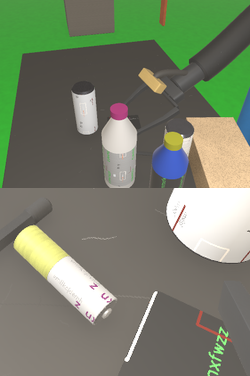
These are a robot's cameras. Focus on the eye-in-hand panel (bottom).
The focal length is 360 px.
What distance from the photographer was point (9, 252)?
163 mm

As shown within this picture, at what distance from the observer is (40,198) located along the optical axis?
0.565 feet

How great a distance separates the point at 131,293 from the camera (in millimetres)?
166

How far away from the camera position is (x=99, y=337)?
15.2 centimetres

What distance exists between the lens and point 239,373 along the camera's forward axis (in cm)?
15.6

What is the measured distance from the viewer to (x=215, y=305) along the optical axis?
172 mm

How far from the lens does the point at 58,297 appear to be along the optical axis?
157mm

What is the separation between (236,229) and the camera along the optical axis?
0.522 ft
